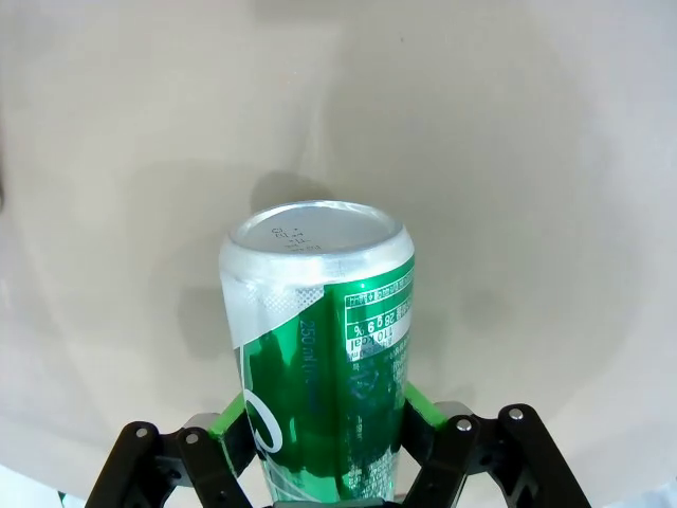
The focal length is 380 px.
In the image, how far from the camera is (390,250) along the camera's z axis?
0.081 m

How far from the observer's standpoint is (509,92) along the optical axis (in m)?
0.108

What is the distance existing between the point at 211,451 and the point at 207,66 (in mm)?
113

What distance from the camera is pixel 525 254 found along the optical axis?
139 mm

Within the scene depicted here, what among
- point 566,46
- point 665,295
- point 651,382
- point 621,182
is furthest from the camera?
point 651,382

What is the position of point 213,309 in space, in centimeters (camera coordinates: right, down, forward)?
(-5.3, 1.9, 15.3)

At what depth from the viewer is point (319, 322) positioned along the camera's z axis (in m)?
0.079

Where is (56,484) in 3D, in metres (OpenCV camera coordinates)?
(-0.320, 0.251, 0.289)

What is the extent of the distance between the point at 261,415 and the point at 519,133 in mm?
120

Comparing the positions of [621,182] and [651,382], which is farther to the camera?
[651,382]

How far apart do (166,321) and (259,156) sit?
0.286 feet

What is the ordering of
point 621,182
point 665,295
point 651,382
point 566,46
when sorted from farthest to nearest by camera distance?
point 651,382, point 665,295, point 621,182, point 566,46

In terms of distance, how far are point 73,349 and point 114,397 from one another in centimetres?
4.0

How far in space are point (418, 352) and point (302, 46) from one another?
132mm

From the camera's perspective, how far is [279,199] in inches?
5.05

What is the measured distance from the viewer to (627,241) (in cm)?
13.5

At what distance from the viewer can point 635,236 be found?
0.134 meters

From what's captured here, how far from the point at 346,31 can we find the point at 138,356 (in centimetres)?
17.0

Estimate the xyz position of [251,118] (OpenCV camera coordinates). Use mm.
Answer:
(-28, -47, 114)

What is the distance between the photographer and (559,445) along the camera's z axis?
21.8 cm

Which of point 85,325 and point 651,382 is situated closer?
point 85,325

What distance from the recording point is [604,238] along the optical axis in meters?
0.135
